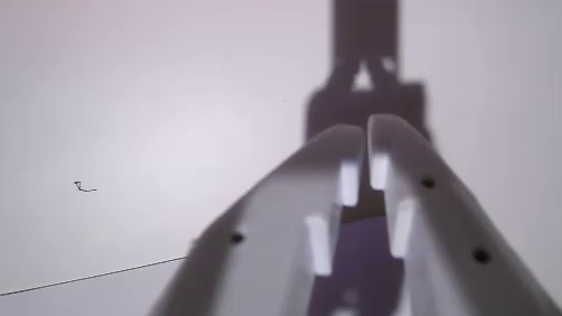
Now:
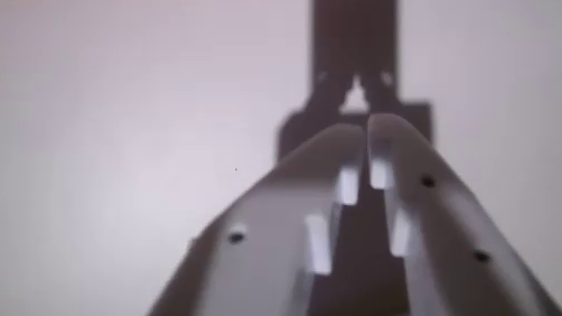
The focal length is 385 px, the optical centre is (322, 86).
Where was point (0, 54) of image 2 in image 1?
[125, 5]
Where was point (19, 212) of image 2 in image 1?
[134, 115]
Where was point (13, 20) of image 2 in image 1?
out of view
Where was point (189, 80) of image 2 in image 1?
[254, 33]
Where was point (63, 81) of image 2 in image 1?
[168, 27]
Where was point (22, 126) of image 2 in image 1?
[139, 56]
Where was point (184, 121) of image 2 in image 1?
[249, 62]
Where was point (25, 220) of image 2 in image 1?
[138, 121]
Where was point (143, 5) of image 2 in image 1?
out of view
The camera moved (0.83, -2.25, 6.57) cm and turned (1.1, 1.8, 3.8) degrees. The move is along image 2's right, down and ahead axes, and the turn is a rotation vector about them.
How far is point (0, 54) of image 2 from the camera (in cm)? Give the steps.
In image 1: (125, 5)
Lens distortion: small
Without the rotation = (125, 5) rotated by (-1.1, -1.8, -3.8) degrees = (105, 25)
Parallax in x = 105 − 0 = 105 px
Pixels from centre = 105 − 322 = -217 px
Depth = (focal length × move right − pixels from centre × move ahead) / parallax = (385 × 0.83 − (-217) × 6.57) / 105 = (319.55 − (-1425.69)) / 105 = 1745.24 / 105 = 16.6 cm
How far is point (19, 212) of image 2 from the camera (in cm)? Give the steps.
In image 1: (134, 115)
Lens distortion: small
Without the rotation = (134, 115) rotated by (-1.1, -1.8, -3.8) degrees = (121, 136)
Parallax in x = 121 − 19 = 102 px
Pixels from centre = 121 − 322 = -201 px
Depth = (focal length × move right − pixels from centre × move ahead) / parallax = (385 × 0.83 − (-201) × 6.57) / 102 = (319.55 − (-1320.57)) / 102 = 1640.12 / 102 = 16.1 cm
